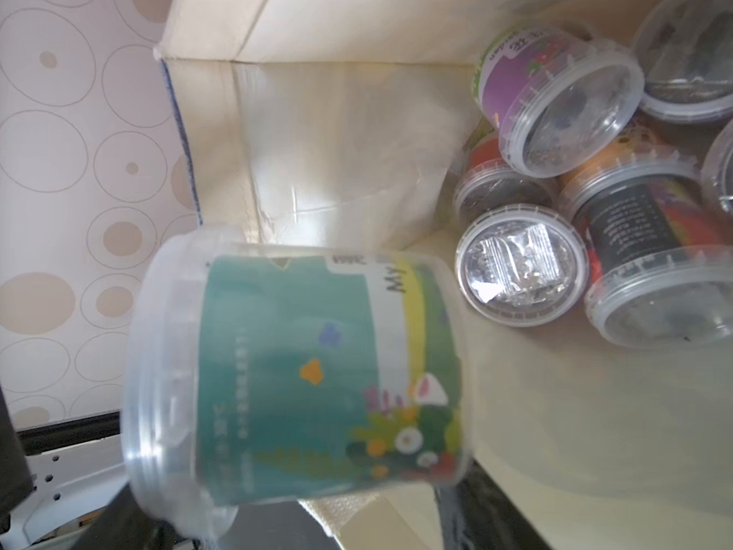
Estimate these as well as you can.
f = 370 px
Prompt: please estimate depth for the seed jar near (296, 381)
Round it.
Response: It's about 3 inches away.

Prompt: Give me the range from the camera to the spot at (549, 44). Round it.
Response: The depth is 8 inches.

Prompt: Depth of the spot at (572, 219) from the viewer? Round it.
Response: 10 inches, roughly.

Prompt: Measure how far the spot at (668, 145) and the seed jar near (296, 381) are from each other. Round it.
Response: Close to 10 inches.

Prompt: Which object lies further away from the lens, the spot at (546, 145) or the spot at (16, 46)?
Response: It would be the spot at (16, 46).

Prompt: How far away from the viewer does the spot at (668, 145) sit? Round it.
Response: Looks like 9 inches.

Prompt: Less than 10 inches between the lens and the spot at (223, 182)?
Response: Yep

